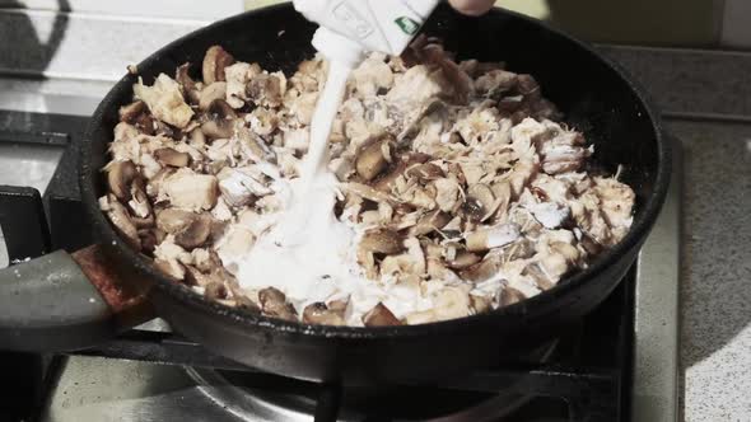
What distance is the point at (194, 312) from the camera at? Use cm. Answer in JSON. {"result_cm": 63.7}
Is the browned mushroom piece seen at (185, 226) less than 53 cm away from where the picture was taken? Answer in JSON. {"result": false}
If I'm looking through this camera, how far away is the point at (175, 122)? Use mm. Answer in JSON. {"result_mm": 766}
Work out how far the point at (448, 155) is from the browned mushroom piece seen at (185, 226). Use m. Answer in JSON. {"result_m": 0.126}
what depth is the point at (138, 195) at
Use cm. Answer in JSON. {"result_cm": 72.5}
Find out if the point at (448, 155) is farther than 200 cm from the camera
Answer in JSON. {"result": false}
